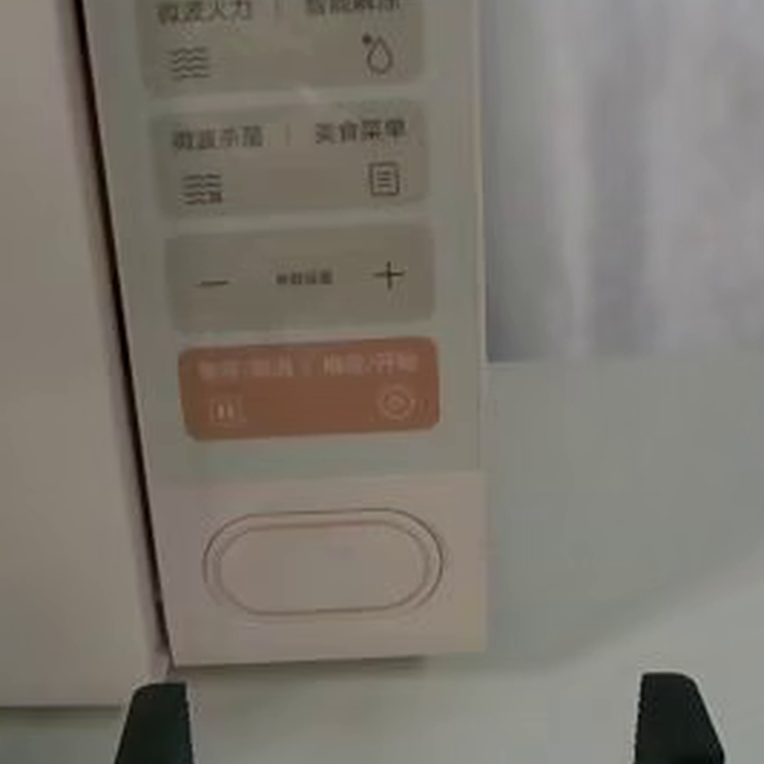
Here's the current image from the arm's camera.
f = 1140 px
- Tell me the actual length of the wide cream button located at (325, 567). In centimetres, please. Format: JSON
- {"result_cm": 5.5}
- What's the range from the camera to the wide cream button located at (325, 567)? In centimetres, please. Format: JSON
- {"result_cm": 27.3}
